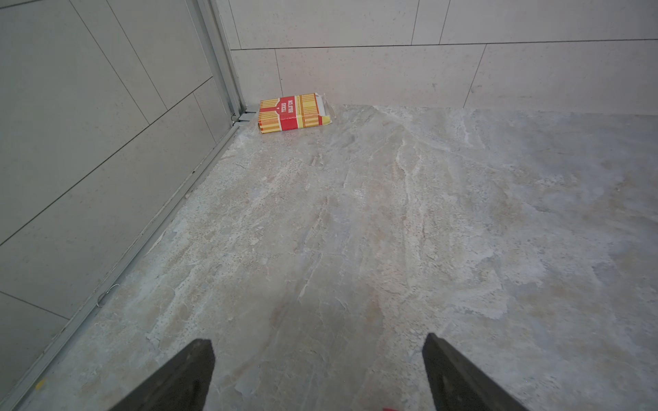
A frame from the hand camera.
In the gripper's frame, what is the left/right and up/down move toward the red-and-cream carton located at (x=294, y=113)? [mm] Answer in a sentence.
Aligning the claw with the red-and-cream carton located at (x=294, y=113) in the end effector's frame takes 40 millimeters to the left and 57 millimeters up.
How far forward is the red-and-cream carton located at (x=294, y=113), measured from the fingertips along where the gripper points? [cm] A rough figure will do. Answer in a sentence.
The axial distance from the jaws to the red-and-cream carton located at (x=294, y=113) is 30 centimeters.
